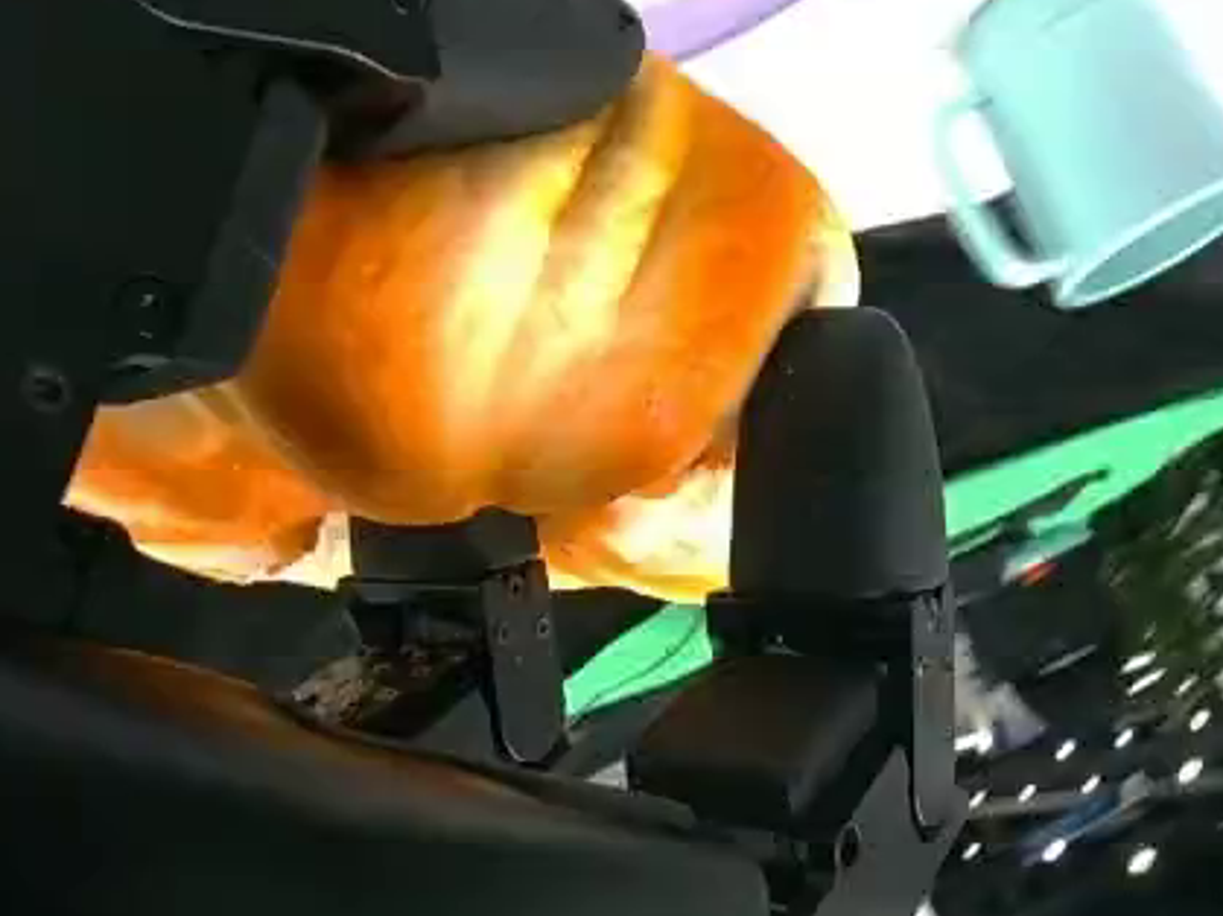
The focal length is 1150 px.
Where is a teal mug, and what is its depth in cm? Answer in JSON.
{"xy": [1128, 161], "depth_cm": 35.2}
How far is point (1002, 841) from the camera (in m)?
4.674
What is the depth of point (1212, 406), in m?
1.000
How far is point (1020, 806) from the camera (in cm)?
462.6
